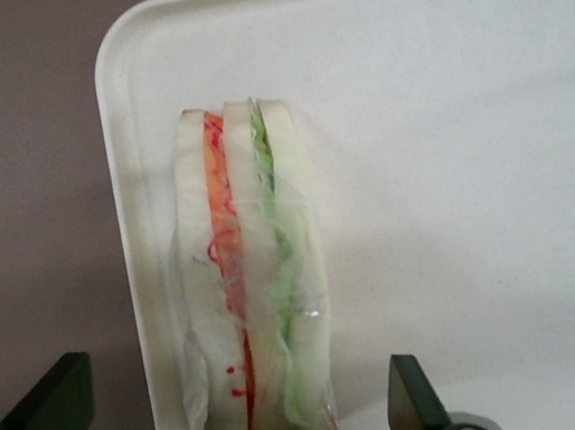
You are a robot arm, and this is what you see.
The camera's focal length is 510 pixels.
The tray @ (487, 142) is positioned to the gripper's right.
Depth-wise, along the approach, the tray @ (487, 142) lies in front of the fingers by 6 centimetres.
